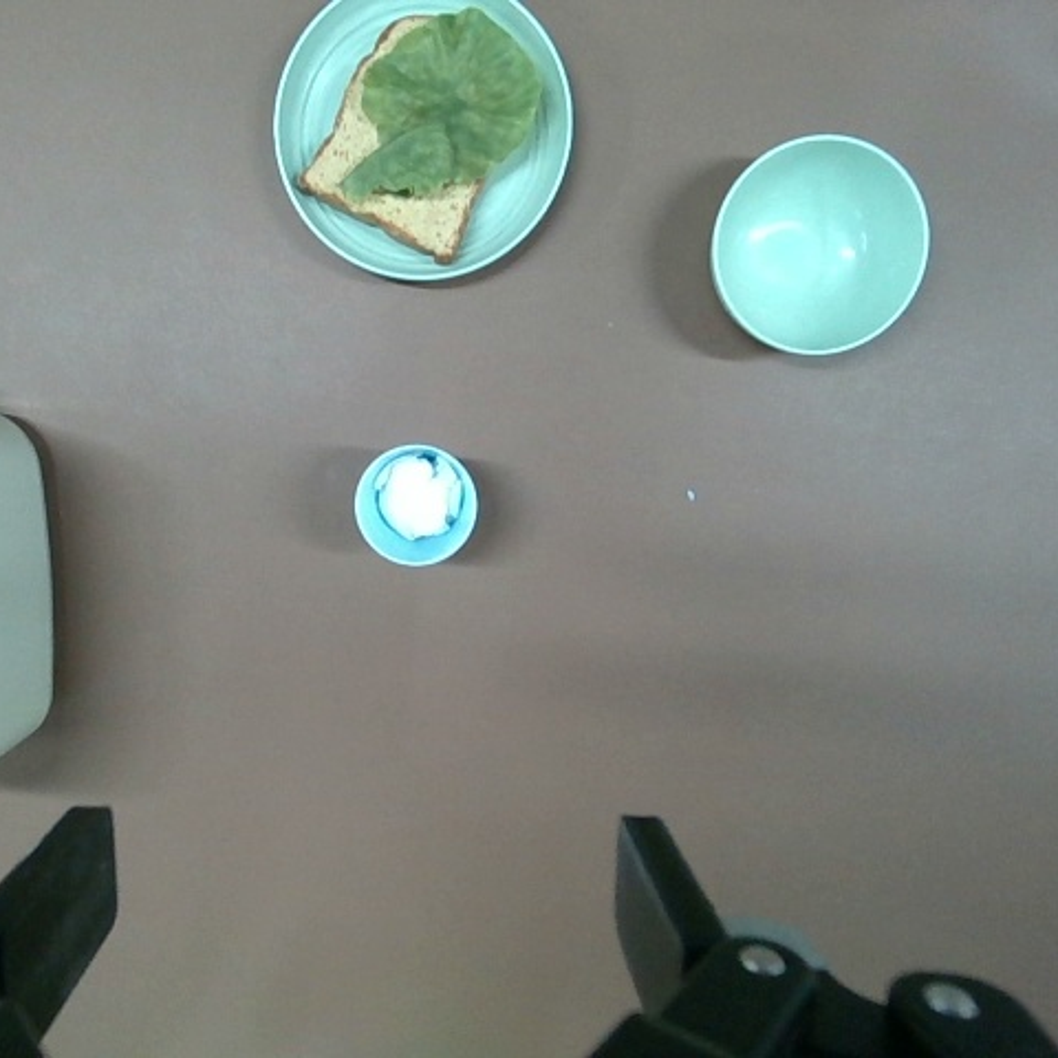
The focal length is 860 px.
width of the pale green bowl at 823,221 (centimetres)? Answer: 13.2
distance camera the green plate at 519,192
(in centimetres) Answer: 58.4
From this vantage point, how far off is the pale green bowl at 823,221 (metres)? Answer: 0.570
